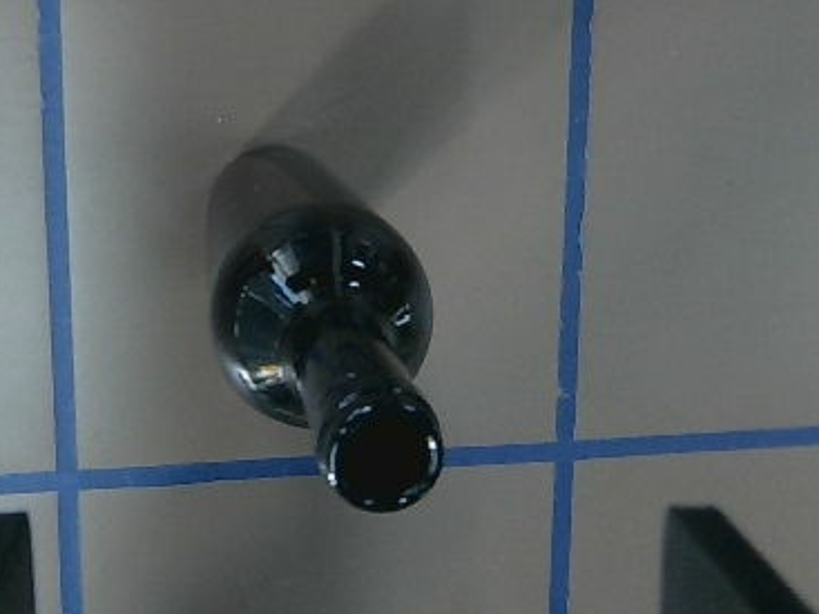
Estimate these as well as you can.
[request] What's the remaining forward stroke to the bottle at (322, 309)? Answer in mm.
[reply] 134 millimetres
